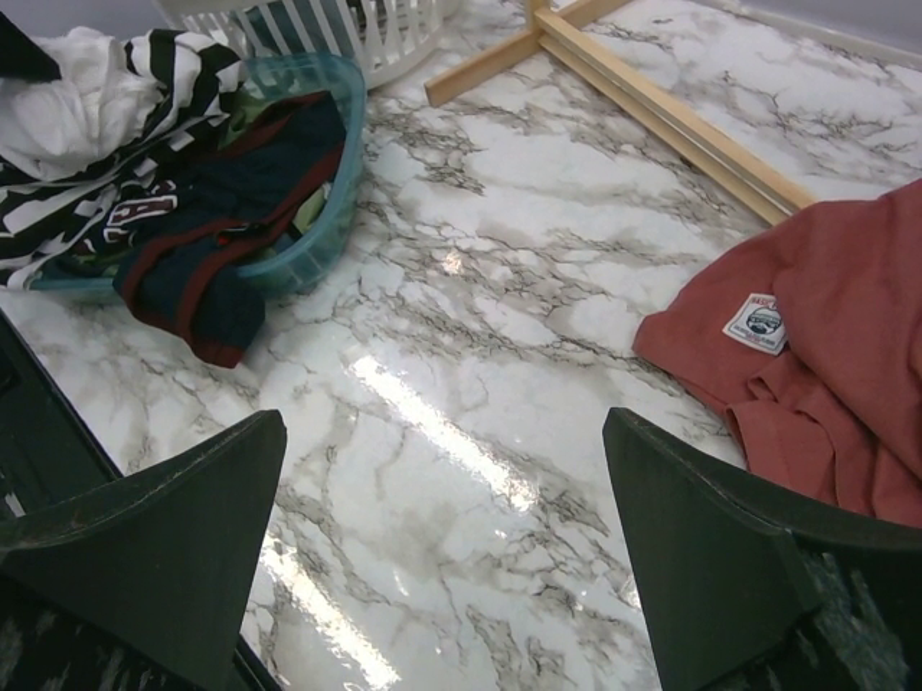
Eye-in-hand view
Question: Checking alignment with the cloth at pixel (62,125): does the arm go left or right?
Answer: left

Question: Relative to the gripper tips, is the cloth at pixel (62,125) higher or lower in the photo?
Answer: higher

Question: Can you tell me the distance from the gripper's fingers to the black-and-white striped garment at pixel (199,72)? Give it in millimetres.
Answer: 446 mm

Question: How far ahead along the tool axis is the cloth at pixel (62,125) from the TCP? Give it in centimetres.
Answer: 31 cm

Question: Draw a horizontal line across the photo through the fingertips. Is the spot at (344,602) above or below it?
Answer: below

